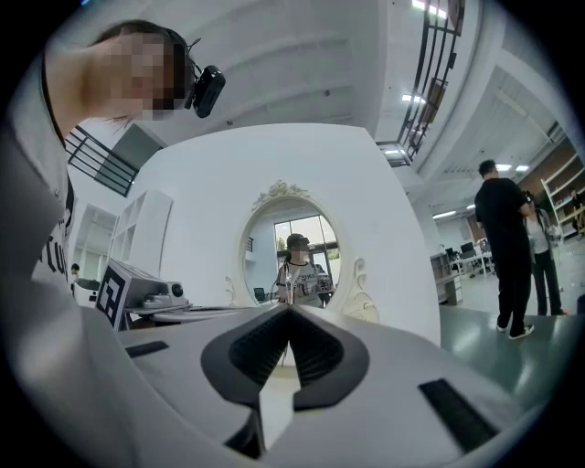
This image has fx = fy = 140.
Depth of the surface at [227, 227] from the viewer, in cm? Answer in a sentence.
The surface at [227, 227] sits 73.8 cm from the camera.
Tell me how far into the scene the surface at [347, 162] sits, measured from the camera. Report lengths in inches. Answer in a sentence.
From where the picture was taken, the surface at [347, 162] is about 27.3 in away.
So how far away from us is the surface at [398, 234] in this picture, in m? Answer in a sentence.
From the viewpoint of this photo, the surface at [398, 234] is 0.520 m away.
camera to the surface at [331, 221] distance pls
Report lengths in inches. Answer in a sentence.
The camera is separated from the surface at [331, 221] by 22.0 in.
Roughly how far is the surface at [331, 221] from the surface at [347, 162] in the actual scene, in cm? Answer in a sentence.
A string stretched from the surface at [331, 221] to the surface at [347, 162] would measure 40.1 cm.
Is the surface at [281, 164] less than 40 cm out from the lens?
no
